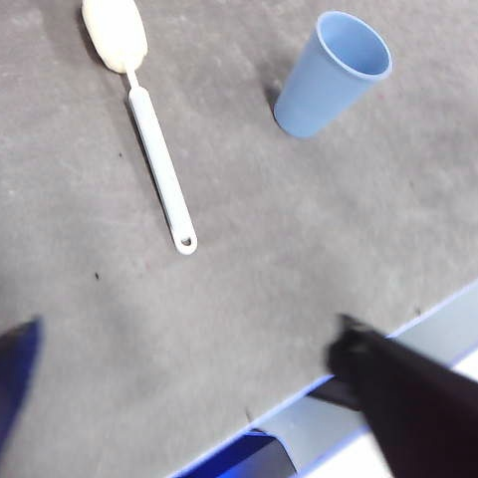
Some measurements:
(1) Relative to the fingertips, is the cup at (x=358, y=47) or the handle at (x=169, y=191) nearer?
Solution: handle
